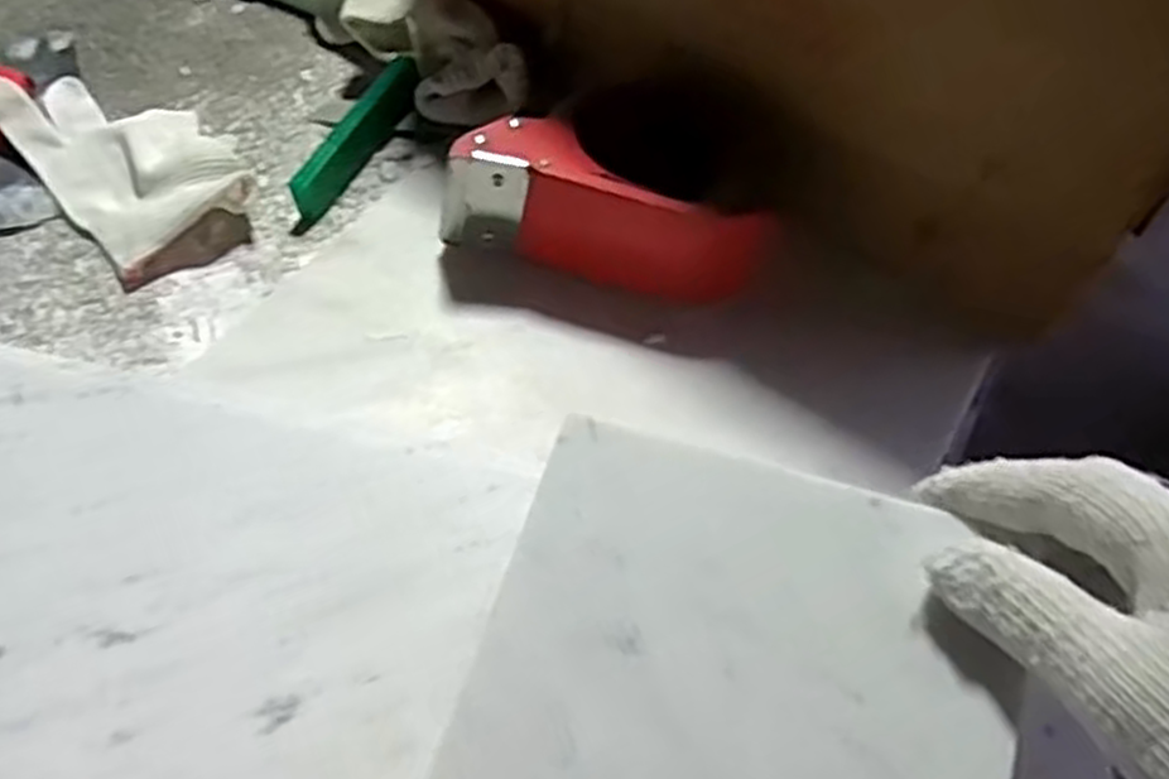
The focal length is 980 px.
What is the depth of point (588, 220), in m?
0.45
